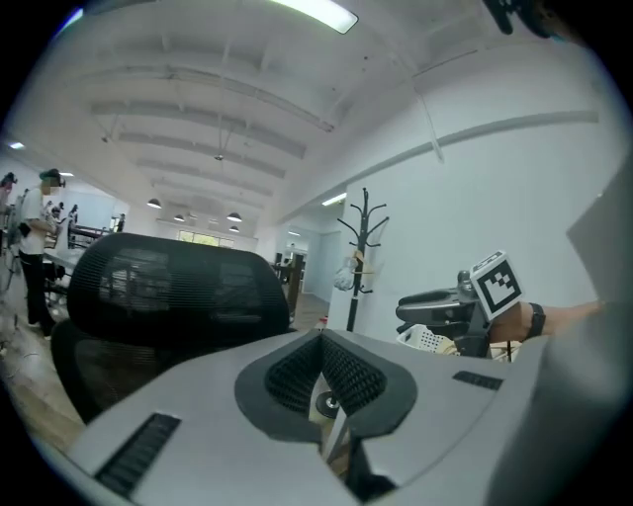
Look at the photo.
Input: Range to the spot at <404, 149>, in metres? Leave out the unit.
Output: 0.964
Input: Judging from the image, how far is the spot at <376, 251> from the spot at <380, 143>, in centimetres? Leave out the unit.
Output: 105.1
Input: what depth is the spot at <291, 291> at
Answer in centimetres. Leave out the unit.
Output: 258.4
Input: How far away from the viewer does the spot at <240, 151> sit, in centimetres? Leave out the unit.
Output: 303.6
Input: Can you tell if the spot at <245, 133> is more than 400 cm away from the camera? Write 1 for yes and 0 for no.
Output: 0
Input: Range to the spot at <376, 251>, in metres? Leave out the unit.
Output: 1.175
